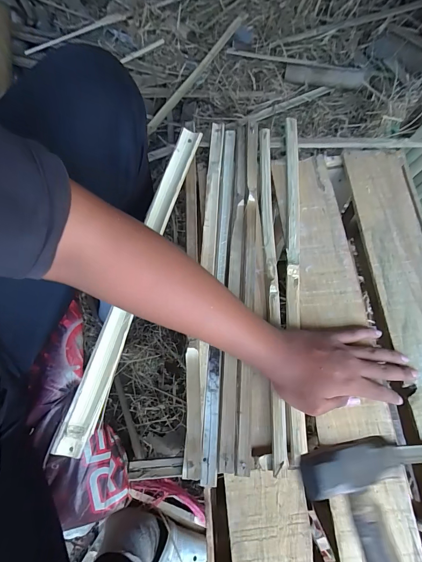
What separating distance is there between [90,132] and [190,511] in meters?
0.700

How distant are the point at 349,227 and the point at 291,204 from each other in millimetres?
244

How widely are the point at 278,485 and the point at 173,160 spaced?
47.8 centimetres

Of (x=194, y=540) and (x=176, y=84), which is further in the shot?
(x=176, y=84)

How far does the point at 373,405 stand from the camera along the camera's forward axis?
0.372 metres

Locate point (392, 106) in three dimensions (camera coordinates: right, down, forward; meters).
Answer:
(0.470, -0.440, 0.840)

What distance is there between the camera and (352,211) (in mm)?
640

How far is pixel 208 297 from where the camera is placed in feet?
0.984

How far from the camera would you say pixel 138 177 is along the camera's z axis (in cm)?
47.3

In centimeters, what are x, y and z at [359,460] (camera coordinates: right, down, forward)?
(12.0, 14.5, 23.2)

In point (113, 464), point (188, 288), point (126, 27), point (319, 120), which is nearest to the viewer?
point (188, 288)

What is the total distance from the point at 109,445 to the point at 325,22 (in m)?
1.281

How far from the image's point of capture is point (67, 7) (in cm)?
114.8

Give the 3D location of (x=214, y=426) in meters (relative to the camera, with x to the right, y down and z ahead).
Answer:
(0.005, 0.177, 0.357)

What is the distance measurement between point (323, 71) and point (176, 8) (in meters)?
0.546

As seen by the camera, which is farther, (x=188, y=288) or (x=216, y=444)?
(x=216, y=444)

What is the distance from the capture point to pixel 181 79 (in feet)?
3.402

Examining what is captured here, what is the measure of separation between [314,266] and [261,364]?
0.186 meters

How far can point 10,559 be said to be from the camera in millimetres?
379

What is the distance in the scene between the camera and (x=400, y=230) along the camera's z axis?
471mm

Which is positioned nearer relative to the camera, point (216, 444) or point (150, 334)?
point (216, 444)

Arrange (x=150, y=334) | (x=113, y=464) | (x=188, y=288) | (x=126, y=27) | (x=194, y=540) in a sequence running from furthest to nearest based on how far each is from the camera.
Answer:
(x=126, y=27) → (x=150, y=334) → (x=194, y=540) → (x=113, y=464) → (x=188, y=288)

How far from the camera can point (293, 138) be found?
535mm
